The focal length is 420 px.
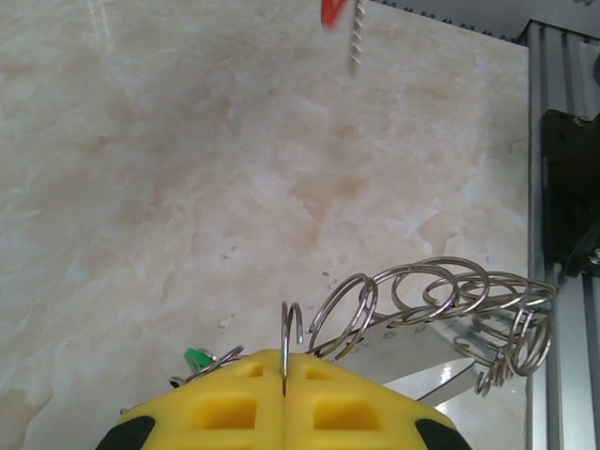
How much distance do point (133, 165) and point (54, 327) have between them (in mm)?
141

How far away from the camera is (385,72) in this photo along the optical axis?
46.7 centimetres

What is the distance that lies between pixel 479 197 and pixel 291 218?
170 mm

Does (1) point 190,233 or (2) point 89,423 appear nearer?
(2) point 89,423

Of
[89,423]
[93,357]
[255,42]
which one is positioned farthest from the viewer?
[255,42]

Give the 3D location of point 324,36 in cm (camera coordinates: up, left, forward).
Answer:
(22.2, -2.9, 49.3)

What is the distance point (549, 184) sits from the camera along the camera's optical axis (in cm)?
38.4

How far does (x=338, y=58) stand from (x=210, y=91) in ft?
0.514

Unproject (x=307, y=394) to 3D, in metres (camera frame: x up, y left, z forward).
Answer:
(-0.029, -0.001, 0.072)

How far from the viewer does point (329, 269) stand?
0.306m

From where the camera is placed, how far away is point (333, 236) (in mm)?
324

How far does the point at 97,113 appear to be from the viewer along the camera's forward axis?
14.36 inches

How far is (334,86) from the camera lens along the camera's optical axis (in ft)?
1.434

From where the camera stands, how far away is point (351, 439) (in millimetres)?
61

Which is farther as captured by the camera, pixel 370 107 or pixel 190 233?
pixel 370 107

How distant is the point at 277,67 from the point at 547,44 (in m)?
0.374

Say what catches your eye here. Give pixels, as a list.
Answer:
- red key [328, 10]
- green key [199, 359]
- keyring [449, 286]

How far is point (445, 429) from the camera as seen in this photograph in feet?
0.207
